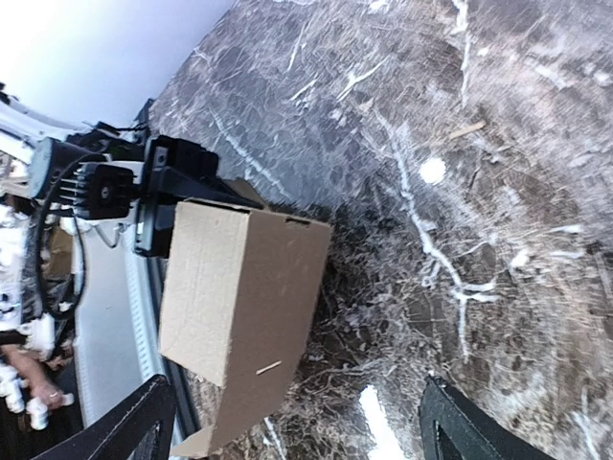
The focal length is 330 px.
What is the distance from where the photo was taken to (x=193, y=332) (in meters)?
0.188

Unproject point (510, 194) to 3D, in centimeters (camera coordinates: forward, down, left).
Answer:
(20.0, -2.6, -15.2)

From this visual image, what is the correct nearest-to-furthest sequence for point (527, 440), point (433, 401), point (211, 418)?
point (433, 401) → point (527, 440) → point (211, 418)

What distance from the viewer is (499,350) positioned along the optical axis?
0.595ft

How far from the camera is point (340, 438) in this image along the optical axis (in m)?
0.236

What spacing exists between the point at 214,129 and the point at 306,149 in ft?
0.669

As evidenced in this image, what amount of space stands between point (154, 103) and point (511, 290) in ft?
2.615

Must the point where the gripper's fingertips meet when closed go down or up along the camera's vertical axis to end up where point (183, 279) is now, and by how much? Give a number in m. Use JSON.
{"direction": "up", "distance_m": 0.022}

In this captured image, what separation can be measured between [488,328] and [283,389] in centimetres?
16.1

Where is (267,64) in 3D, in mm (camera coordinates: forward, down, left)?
(429, -238, 43)

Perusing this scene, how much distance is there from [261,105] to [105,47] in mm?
507

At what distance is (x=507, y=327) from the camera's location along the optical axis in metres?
0.182

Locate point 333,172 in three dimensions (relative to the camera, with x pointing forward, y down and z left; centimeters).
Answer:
(30.7, -5.6, -3.4)

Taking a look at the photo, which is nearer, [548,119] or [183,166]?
[548,119]

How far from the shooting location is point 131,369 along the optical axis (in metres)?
0.476

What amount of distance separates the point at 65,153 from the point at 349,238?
0.256 m

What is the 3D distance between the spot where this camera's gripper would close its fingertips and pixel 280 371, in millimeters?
146

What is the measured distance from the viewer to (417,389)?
21.0 cm

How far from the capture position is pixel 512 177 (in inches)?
7.91

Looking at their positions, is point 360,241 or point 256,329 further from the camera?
point 360,241

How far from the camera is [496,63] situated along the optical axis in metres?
0.221

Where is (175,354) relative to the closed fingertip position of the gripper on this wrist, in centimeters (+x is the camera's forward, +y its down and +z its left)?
(10.1, 2.8, 8.0)

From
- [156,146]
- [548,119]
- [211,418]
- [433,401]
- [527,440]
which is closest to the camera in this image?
[433,401]

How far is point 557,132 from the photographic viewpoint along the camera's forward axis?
0.181 m

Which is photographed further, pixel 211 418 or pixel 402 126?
pixel 211 418

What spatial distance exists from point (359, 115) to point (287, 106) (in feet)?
0.354

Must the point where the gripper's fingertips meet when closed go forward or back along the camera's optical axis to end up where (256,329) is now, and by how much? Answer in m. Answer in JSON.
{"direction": "forward", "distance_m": 0.103}
